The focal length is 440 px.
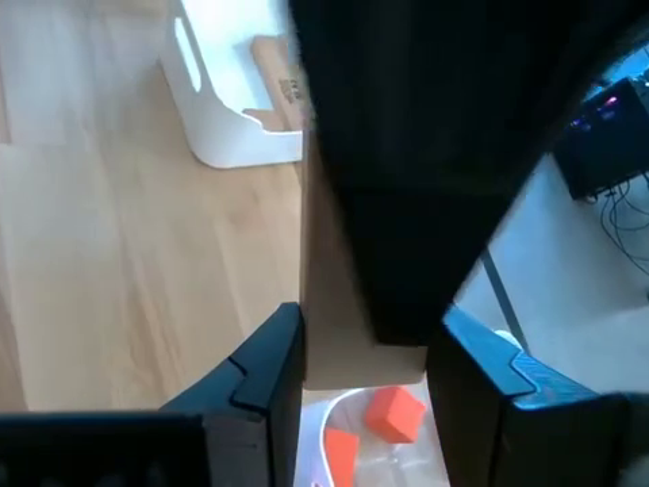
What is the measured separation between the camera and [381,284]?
76mm

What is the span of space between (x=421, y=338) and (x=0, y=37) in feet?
1.230

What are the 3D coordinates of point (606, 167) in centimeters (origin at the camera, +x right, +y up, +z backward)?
(165.4, 44.9, -259.0)

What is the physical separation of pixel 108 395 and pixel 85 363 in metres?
0.024

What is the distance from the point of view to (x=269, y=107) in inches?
16.37

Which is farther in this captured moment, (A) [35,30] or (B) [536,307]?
(B) [536,307]

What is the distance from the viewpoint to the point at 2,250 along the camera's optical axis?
10.31 inches

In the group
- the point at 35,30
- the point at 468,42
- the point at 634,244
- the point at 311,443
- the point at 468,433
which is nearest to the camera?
the point at 468,42

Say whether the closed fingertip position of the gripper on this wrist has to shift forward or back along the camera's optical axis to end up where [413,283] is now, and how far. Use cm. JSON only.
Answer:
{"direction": "back", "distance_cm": 3.5}

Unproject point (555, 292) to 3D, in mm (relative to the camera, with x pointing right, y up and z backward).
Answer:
(1150, -246, -2203)

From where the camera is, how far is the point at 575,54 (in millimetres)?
44

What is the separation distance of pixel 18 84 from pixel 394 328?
34.2cm

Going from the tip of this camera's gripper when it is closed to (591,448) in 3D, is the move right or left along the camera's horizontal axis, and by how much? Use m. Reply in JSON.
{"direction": "right", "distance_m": 0.020}

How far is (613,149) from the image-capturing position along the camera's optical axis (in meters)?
2.545

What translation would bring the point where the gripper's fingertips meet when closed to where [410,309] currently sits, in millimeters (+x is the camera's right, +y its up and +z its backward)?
(7, 7, 29)

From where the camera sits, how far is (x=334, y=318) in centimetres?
9.5

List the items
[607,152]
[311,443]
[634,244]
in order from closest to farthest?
[311,443], [607,152], [634,244]

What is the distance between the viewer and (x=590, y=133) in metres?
2.633

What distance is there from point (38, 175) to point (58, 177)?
0.039 ft

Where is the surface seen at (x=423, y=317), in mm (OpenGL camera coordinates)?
(19, -14, -82)

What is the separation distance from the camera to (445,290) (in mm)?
75

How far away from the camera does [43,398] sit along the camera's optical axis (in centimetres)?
24.6

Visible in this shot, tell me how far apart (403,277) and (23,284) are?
27.2 centimetres

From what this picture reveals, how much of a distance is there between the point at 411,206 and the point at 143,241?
0.940 feet

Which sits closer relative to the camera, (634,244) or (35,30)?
(35,30)

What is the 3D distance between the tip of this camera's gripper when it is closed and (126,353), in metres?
0.222
